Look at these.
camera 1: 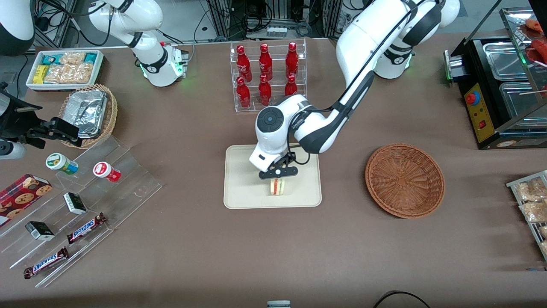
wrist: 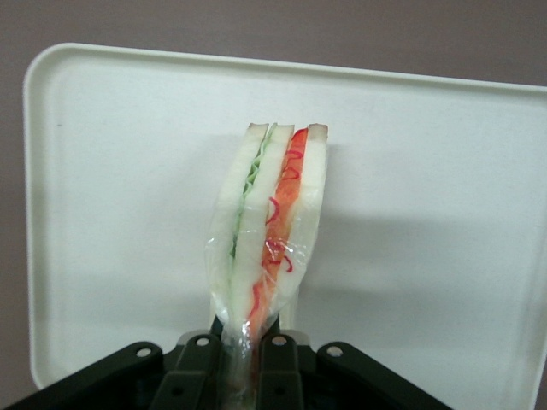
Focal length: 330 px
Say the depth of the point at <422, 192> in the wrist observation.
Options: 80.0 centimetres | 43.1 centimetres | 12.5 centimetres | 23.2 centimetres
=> 23.2 centimetres
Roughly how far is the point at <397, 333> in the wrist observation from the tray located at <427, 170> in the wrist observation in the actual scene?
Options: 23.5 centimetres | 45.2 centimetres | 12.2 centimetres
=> 12.2 centimetres
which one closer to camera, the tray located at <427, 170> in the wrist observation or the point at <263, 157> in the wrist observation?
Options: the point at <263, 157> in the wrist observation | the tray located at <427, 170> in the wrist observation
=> the point at <263, 157> in the wrist observation
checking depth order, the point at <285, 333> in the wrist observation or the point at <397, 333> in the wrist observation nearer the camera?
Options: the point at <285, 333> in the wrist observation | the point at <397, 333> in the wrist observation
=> the point at <285, 333> in the wrist observation
